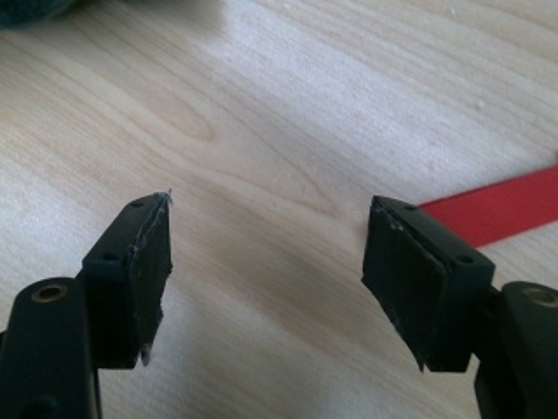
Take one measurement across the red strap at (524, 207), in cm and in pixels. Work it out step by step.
Physical size: about 1.6 cm
Edges: (514, 180), (532, 227)
Size in the image = sqrt((532 - 514)^2 + (227 - 180)^2) = 50 px
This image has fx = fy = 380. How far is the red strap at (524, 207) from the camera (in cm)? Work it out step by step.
Depth = focal length * physical size / size in the image = 380 * 1.6 / 50 = 12.2 cm
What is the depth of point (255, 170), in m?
0.129
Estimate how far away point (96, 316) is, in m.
0.072
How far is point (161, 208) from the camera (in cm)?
9.4
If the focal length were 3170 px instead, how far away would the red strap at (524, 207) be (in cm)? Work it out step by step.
Depth = focal length * physical size / size in the image = 3170 * 1.6 / 50 = 101.4 cm
